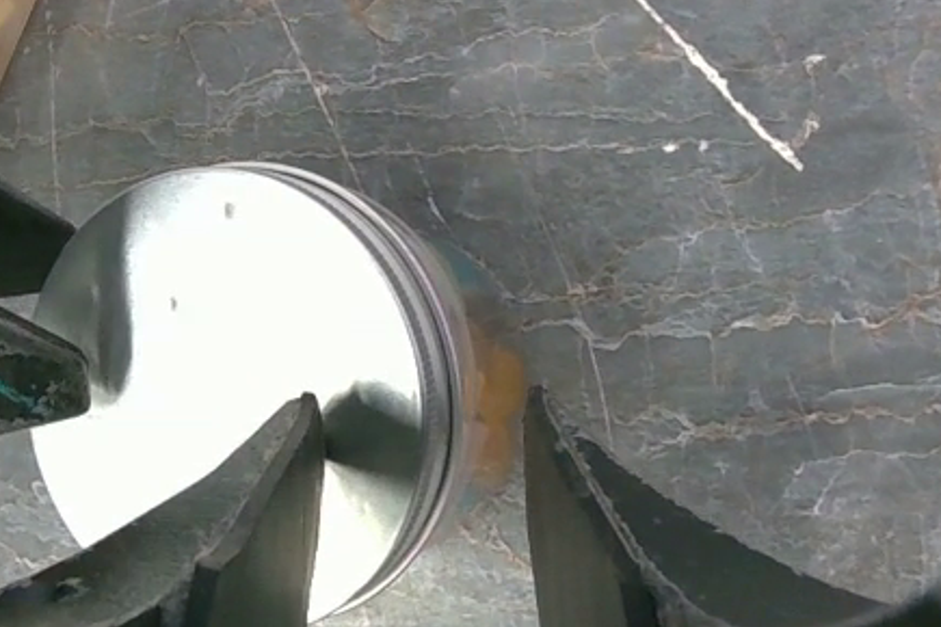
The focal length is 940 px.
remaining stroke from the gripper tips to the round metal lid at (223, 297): 22 millimetres.
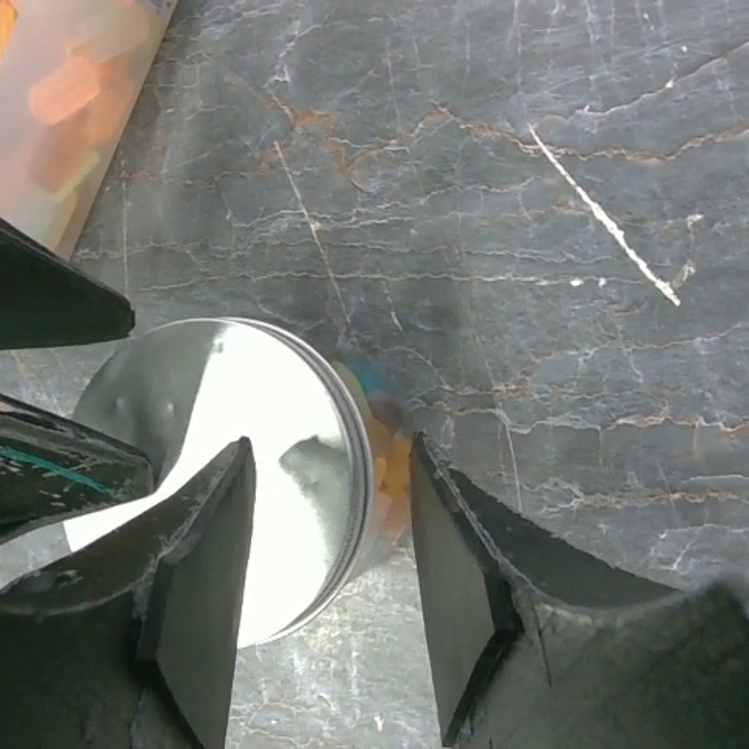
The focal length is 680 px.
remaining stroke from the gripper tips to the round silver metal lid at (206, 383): 19 millimetres.
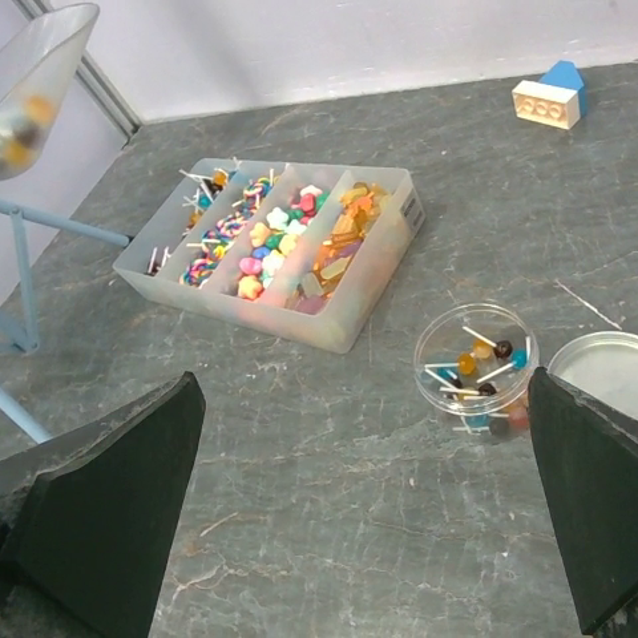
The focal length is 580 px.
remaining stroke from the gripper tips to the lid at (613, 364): 147 millimetres.
